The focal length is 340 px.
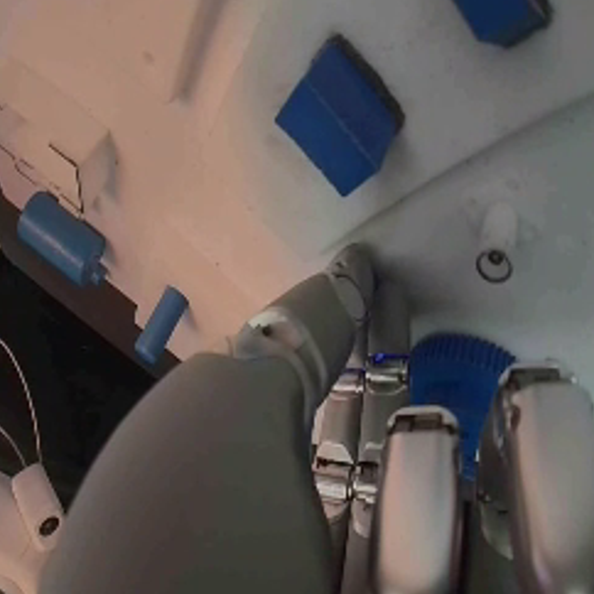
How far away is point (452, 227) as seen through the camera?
0.313 ft

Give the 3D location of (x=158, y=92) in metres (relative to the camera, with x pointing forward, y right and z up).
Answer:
(0.101, -0.043, 0.056)

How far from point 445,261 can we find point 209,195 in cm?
9.5

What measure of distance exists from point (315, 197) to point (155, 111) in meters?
0.069

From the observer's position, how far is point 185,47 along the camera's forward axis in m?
0.087

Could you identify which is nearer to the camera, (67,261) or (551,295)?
(551,295)

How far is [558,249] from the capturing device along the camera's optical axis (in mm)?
79

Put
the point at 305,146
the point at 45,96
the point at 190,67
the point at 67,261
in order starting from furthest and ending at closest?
1. the point at 67,261
2. the point at 45,96
3. the point at 190,67
4. the point at 305,146

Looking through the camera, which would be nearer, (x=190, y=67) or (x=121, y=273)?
(x=190, y=67)

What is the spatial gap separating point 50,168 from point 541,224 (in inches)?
7.90

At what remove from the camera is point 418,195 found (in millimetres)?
94

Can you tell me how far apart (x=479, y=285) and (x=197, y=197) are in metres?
0.116

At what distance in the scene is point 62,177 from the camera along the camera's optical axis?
14.4cm

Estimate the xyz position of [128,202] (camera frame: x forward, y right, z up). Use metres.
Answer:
(0.174, -0.091, 0.046)

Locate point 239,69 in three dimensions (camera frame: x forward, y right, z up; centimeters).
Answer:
(8.5, -1.4, 5.0)

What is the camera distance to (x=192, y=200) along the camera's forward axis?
0.489 feet

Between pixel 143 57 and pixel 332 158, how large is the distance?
70 mm

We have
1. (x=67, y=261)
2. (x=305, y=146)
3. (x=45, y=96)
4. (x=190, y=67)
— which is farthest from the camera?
(x=67, y=261)

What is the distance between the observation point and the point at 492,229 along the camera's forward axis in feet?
0.276

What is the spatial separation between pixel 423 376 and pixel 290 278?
0.222ft

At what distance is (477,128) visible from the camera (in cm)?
6.8

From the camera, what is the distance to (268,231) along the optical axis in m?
0.140

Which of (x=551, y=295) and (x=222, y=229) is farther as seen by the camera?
(x=222, y=229)
